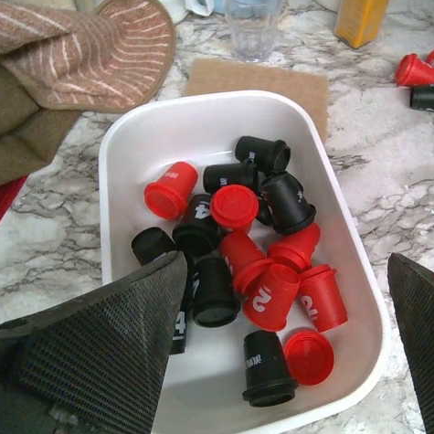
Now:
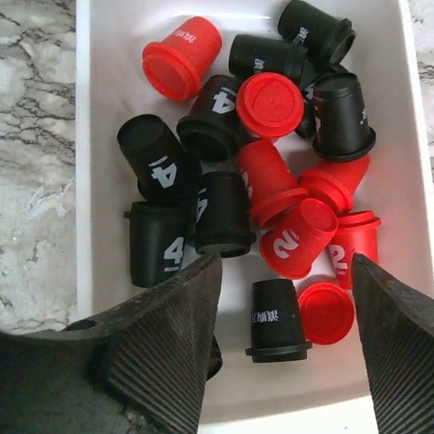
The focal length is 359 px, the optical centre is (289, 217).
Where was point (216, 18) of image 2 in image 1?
[192, 160]
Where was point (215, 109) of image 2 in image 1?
[197, 216]
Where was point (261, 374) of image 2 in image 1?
[260, 413]
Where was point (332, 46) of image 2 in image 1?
[272, 158]
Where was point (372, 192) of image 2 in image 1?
[327, 253]
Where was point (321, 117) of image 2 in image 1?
[270, 204]
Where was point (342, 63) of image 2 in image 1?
[286, 168]
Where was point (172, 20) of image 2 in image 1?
[162, 167]
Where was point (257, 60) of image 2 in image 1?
[221, 179]
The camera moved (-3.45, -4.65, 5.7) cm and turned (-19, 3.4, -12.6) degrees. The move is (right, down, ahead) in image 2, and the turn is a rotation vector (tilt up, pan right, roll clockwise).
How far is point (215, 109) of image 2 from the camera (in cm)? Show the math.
In image 1: (197, 216)
Lens distortion: small
Without the rotation = (197, 216) rotated by (19, -3.4, 12.6) degrees = (183, 67)
Parallax in y = 67 − 109 = -42 px
Pixels from centre = 67 − 217 = -150 px
Depth = (focal length × move down − pixels from centre × move ahead) ÷ parallax = (359 × (-4.65) − (-150) × 5.7) ÷ (-42) = (-1669.35 − (-855)) ÷ (-42) = -814.35 ÷ (-42) = 19.4 cm
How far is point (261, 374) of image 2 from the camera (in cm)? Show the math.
In image 1: (260, 413)
Lens distortion: small
Without the rotation = (260, 413) rotated by (19, -3.4, 12.6) degrees = (217, 268)
Parallax in y = 268 − 374 = -106 px
Pixels from centre = 268 − 217 = 51 px
Depth = (focal length × move down − pixels from centre × move ahead) ÷ parallax = (359 × (-4.65) − 51 × 5.7) ÷ (-106) = (-1669.35 − 290.7) ÷ (-106) = -1960.05 ÷ (-106) = 18.5 cm
